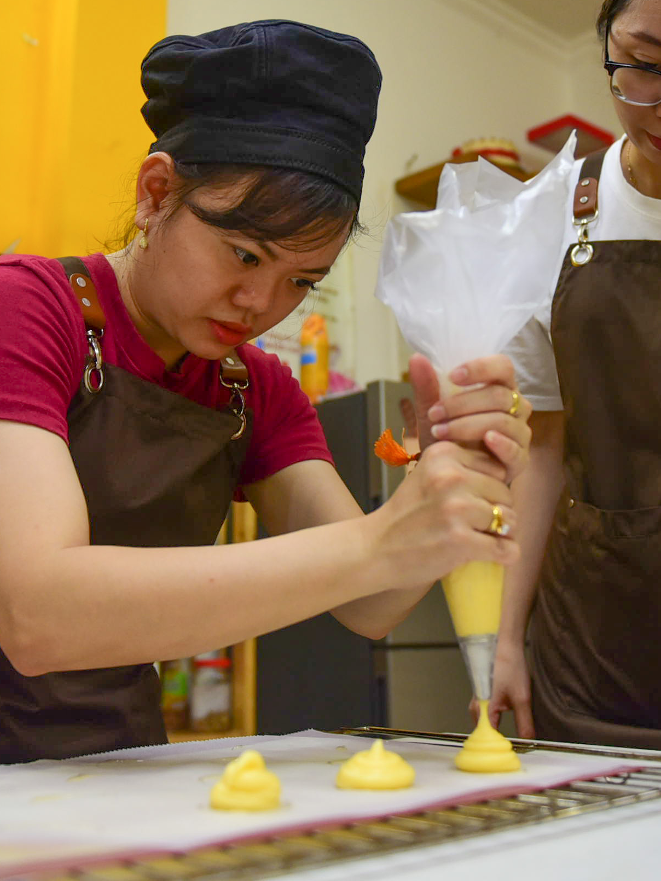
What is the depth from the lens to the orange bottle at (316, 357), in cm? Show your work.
Opposite edges: (315, 313), (314, 401)
Actual size across the line of sight ≈ 28.5 cm
Size in the image = sqrt((315 - 314)^2 + (401 - 313)^2) = 88 px
Focal length ≈ 1020 px
Distance = focal length * actual size / size in the image = 1020 * 28.5 / 88 = 330.3 cm
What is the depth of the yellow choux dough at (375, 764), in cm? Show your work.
Opposite edges: (336, 775), (415, 775)
Actual size across the line of sight ≈ 6.0 cm
Size in the image = 415 - 336 = 79 px
Distance = focal length * actual size / size in the image = 1020 * 6.0 / 79 = 77.5 cm
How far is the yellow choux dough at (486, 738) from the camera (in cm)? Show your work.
Opposite edges: (487, 700), (487, 773)
Actual size across the line of sight ≈ 6.2 cm
Size in the image = 773 - 700 = 73 px
Distance = focal length * actual size / size in the image = 1020 * 6.2 / 73 = 86.6 cm
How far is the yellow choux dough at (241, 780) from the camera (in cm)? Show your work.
Opposite edges: (210, 793), (281, 793)
Actual size across the line of sight ≈ 4.8 cm
Size in the image = 281 - 210 = 71 px
Distance = focal length * actual size / size in the image = 1020 * 4.8 / 71 = 69.0 cm
